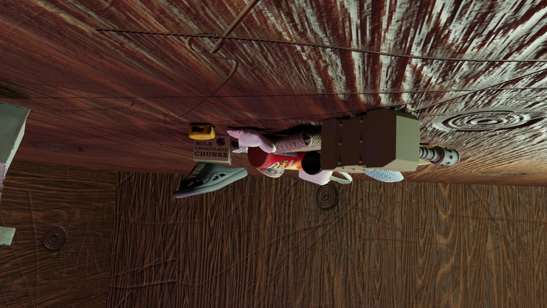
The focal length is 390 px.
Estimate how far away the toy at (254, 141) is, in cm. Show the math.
Opposite edges: (233, 150), (275, 150)
Real span across the view ≈ 10.1 cm
Span in pixels = 275 - 233 = 42 px
Depth = focal length * real span / span in pixels = 390 * 10.1 / 42 = 93.8 cm
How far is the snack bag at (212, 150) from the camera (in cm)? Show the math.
Opposite edges: (193, 150), (232, 150)
Real span across the view ≈ 11.5 cm
Span in pixels = 232 - 193 = 39 px
Depth = focal length * real span / span in pixels = 390 * 11.5 / 39 = 115.0 cm
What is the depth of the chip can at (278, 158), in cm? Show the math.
Opposite edges: (252, 166), (319, 147)
Real span across the view ≈ 19.3 cm
Span in pixels = sqrt((319 - 252)^2 + (166 - 147)^2) = 70 px
Depth = focal length * real span / span in pixels = 390 * 19.3 / 70 = 107.5 cm
